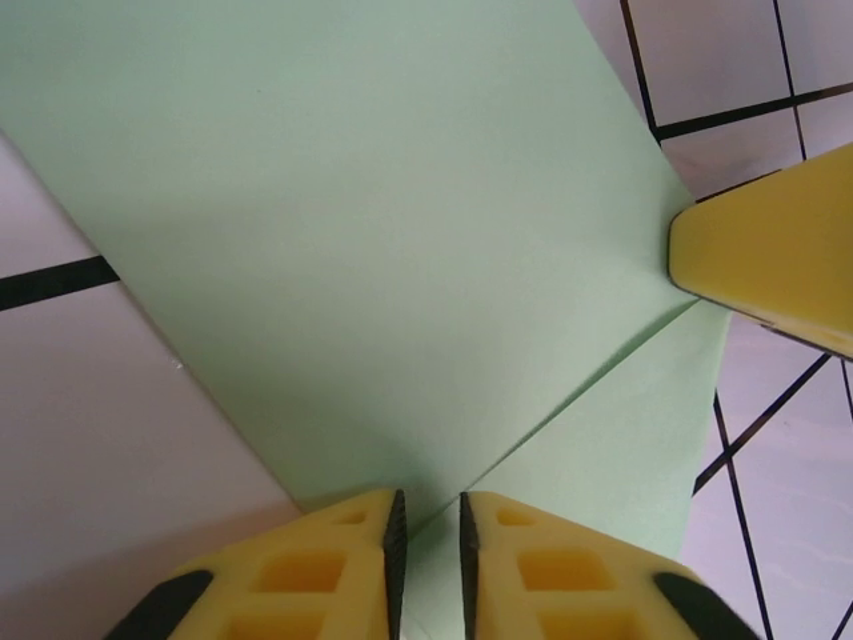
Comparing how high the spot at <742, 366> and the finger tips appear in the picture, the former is higher.
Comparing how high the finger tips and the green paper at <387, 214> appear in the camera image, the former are lower.
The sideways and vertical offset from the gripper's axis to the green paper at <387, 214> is 0.3 inches to the left and 1.8 inches up.
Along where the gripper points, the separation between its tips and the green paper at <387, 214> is 1.2 inches.
